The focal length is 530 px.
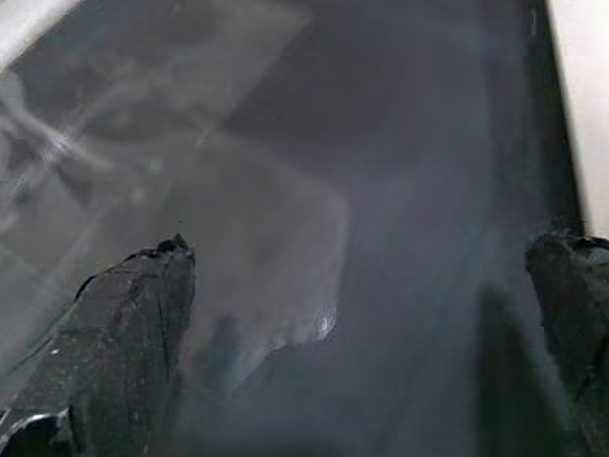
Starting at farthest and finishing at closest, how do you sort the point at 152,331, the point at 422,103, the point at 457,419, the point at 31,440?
the point at 422,103 > the point at 457,419 > the point at 152,331 > the point at 31,440

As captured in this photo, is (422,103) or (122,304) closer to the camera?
(122,304)

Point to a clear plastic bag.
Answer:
[120,202]

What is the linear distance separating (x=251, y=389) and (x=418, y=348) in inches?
1.83

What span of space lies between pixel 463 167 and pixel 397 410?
81 millimetres

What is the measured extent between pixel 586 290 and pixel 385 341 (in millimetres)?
73

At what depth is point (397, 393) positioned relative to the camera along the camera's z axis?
14.1 centimetres

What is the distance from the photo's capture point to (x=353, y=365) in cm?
14.6

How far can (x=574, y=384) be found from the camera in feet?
0.277

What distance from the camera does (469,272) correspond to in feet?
0.506

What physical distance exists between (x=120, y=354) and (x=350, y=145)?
0.128 m

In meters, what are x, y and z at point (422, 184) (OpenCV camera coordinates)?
(0.038, -0.014, 0.172)

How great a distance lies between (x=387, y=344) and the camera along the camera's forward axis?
0.483 feet

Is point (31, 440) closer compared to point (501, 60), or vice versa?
point (31, 440)

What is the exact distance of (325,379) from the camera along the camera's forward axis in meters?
0.145

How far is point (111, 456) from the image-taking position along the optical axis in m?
0.069

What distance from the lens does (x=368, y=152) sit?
7.10 inches

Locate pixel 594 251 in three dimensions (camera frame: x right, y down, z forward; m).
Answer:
(0.048, 0.004, 0.086)
